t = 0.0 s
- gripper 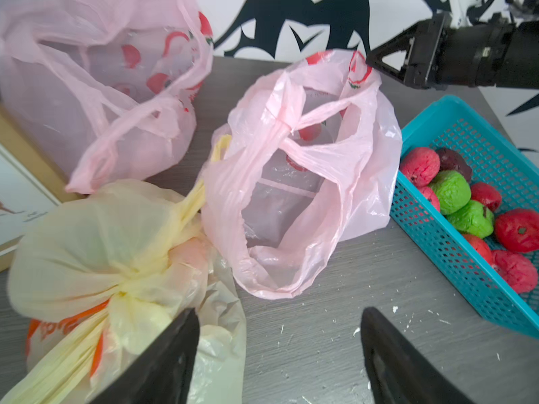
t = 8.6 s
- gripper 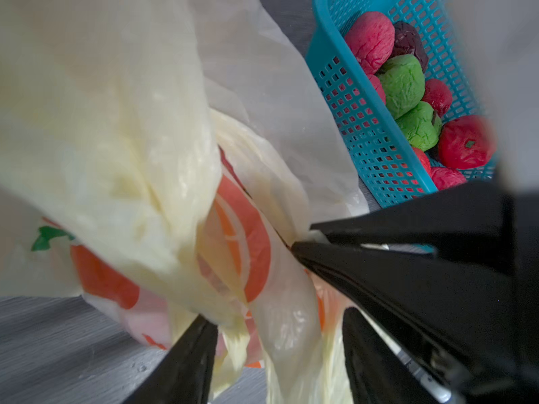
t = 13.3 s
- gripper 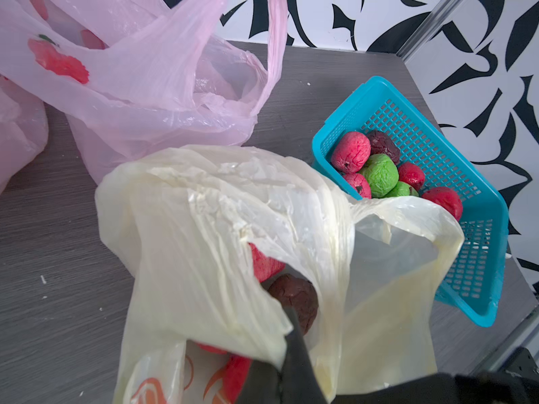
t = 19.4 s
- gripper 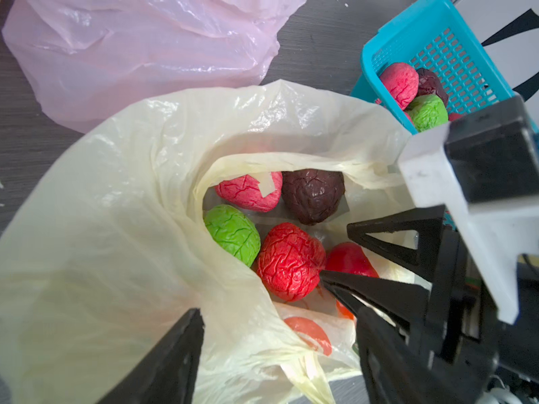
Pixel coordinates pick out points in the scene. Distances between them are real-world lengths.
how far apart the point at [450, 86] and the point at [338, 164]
Approx. 14.9 in.
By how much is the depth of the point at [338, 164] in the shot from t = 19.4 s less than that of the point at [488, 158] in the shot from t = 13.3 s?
17.1 in.
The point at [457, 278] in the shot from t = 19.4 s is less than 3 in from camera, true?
No.
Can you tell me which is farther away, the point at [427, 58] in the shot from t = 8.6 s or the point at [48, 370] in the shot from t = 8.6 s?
The point at [427, 58] in the shot from t = 8.6 s.
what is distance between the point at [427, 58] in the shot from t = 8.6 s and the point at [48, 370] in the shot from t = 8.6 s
Approx. 20.5 in.
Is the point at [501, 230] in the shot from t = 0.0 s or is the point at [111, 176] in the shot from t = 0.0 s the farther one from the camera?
The point at [501, 230] in the shot from t = 0.0 s.
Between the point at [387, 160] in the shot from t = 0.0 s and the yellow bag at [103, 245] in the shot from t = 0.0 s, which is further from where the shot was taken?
The point at [387, 160] in the shot from t = 0.0 s.
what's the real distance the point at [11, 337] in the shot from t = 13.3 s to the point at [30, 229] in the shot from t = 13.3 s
Approx. 4.1 in.
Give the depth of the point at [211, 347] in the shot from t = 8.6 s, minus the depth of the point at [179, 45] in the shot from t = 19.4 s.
-2.7 in.
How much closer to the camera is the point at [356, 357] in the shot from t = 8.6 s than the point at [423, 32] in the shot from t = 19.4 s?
10.6 in.
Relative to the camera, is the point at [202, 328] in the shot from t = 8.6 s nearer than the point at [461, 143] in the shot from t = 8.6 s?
Yes.
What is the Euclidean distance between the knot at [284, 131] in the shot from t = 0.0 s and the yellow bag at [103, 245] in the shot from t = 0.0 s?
Approx. 7.3 in.
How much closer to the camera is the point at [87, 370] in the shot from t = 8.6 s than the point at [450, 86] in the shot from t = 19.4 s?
8.0 in.
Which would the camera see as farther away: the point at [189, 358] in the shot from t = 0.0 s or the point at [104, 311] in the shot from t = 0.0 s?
The point at [104, 311] in the shot from t = 0.0 s.
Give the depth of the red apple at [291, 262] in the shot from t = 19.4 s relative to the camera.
Approx. 7.6 in.
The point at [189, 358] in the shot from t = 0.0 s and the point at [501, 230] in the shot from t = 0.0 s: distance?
Approx. 19.9 in.
